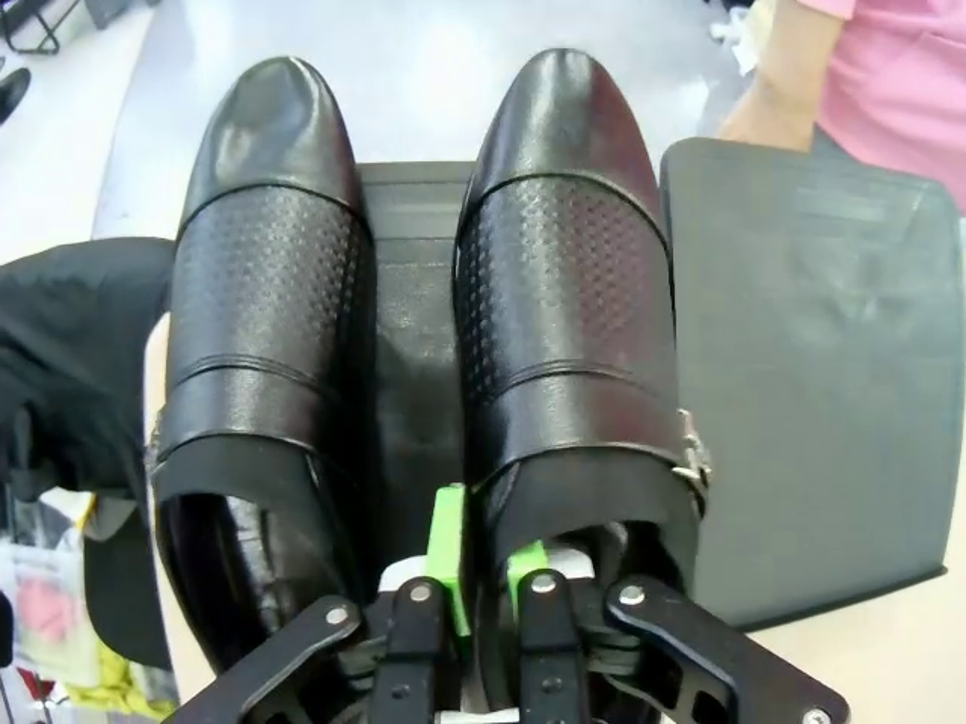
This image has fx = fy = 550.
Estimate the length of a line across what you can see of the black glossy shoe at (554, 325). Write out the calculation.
Physical span: about 6.5 cm
Opposite edges: (458, 335), (672, 313)
Span in pixels = sqrt((672 - 458)^2 + (335 - 313)^2) = 215 px
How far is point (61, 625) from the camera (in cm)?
92.5
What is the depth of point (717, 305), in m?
0.244
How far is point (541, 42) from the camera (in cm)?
144.9
